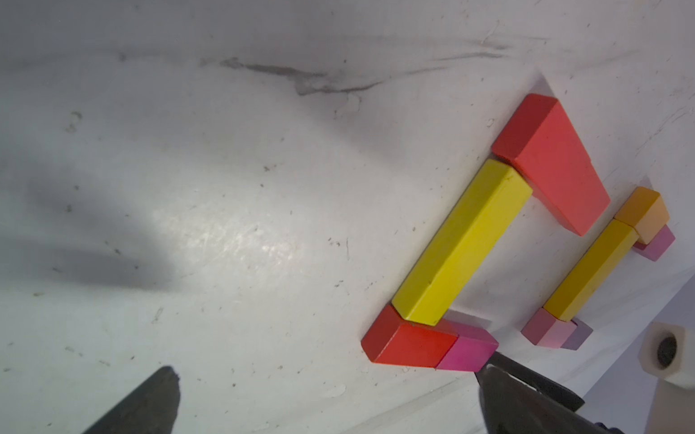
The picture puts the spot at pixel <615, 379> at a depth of 602 mm.
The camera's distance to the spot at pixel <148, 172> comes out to 90 mm.
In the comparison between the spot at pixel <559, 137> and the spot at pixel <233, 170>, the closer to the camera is the spot at pixel <233, 170>.
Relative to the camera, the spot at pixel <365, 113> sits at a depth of 115 mm.
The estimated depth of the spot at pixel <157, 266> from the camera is 104 mm.
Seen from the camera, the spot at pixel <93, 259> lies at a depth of 93 mm.
